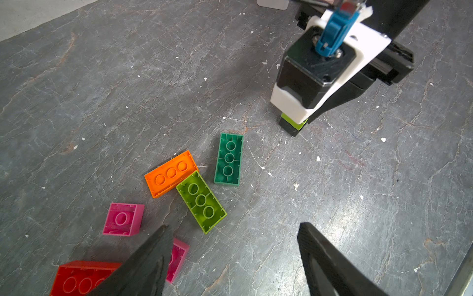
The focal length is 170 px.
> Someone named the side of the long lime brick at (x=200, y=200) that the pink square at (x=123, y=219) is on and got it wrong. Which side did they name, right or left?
Right
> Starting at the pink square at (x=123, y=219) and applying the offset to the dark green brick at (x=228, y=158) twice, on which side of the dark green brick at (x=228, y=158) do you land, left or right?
Right
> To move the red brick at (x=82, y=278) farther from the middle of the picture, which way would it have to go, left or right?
Left
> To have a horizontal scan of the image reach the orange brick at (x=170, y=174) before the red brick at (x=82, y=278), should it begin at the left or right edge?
Right
